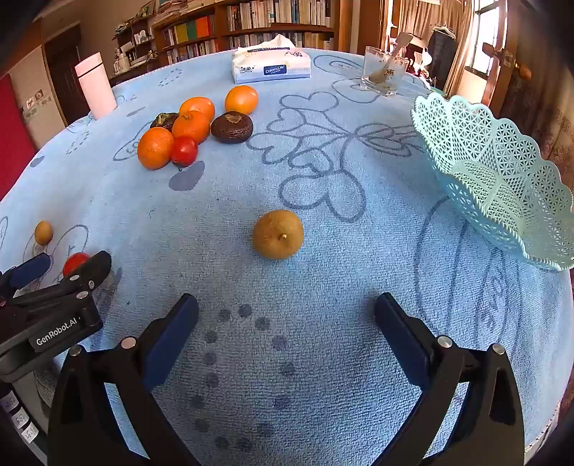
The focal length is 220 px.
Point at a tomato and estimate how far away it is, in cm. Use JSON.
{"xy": [184, 151], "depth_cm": 16.2}
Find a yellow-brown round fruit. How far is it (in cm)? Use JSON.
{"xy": [278, 235], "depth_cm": 10.7}
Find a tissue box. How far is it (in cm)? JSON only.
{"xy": [271, 66], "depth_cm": 27.1}
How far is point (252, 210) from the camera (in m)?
0.14
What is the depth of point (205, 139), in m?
0.19
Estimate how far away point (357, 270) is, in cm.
11.8
